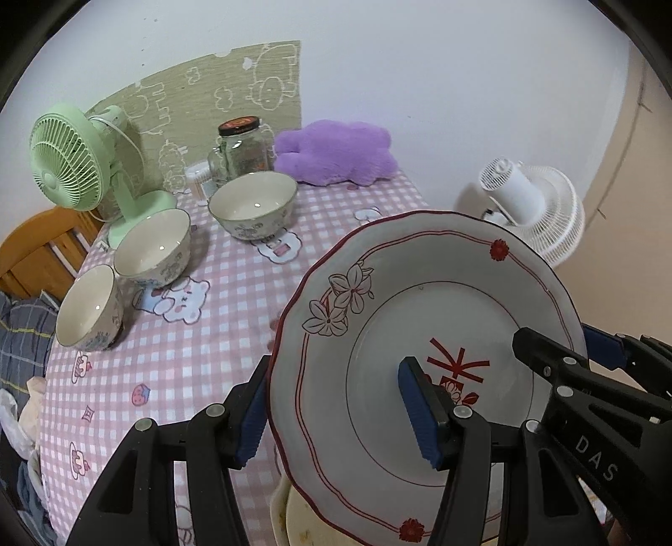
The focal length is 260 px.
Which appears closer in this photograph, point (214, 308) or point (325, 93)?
point (214, 308)

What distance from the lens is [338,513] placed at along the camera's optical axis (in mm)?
75

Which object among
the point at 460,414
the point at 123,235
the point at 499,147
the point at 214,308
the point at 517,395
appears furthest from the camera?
the point at 499,147

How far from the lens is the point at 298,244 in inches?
13.86

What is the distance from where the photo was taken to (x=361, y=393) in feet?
0.388

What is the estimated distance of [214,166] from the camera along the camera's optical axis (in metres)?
0.370

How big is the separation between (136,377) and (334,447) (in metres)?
0.276

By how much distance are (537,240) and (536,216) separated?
57mm

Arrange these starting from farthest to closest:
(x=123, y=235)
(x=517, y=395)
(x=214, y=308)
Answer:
(x=123, y=235)
(x=214, y=308)
(x=517, y=395)

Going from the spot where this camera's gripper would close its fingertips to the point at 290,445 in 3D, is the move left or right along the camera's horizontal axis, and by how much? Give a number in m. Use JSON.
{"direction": "left", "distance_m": 0.018}

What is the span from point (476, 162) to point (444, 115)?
6.88 inches

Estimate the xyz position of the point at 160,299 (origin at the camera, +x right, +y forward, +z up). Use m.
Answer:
(-0.246, 0.295, -0.009)

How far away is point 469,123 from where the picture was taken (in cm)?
45.6

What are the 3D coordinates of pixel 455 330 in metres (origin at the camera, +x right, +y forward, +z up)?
(0.064, 0.131, -0.021)

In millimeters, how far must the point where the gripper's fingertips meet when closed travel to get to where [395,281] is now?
51

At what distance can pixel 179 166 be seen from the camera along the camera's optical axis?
428 mm

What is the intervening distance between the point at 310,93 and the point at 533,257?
0.470 meters

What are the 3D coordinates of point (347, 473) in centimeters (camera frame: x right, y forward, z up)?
(0.4, 9.1, -7.7)

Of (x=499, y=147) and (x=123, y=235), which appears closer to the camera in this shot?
(x=123, y=235)

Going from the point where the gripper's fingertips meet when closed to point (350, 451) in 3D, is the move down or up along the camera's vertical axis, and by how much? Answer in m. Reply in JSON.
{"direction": "down", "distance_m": 0.036}

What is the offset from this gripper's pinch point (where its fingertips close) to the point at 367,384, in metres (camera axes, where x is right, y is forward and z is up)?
(0.014, -0.010, -0.010)

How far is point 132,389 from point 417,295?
0.320 meters

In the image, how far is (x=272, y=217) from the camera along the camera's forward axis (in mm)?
298

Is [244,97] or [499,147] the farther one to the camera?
[499,147]

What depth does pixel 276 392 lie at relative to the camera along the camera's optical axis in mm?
94

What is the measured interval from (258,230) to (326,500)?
295mm

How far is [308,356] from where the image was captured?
10.4 centimetres
